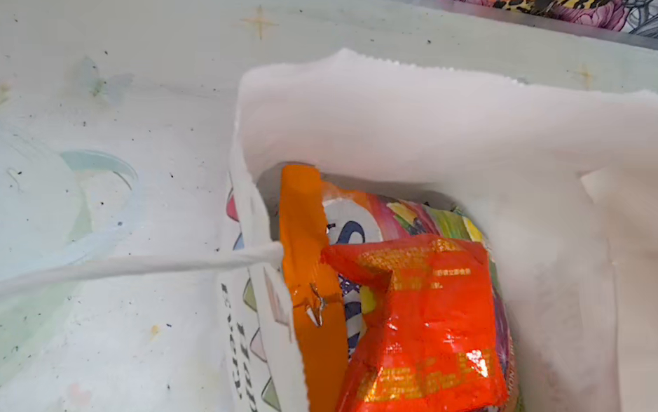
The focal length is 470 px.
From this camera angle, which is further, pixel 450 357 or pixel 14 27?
pixel 14 27

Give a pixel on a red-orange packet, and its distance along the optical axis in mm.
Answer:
[422,335], 191 mm

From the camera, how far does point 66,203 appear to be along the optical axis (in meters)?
0.359

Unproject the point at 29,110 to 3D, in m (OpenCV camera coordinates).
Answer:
(-0.224, -0.067, 0.374)

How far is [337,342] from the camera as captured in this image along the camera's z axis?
0.628 ft

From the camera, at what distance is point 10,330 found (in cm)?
32.7

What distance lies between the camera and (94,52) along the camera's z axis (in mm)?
399

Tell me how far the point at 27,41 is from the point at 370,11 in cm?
30.1

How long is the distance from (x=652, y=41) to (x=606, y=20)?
0.085m

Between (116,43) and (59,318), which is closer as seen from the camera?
(59,318)

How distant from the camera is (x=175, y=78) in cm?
41.0

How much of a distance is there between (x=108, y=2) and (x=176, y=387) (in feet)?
0.985

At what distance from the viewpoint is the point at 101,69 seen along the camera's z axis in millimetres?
397

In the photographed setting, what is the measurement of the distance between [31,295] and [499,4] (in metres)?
0.540

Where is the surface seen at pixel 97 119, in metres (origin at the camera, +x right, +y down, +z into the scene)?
(-0.179, -0.062, 0.384)

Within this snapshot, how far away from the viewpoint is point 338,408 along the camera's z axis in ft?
0.607

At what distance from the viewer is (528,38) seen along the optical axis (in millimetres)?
531

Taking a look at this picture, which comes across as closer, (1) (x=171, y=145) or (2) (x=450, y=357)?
(2) (x=450, y=357)
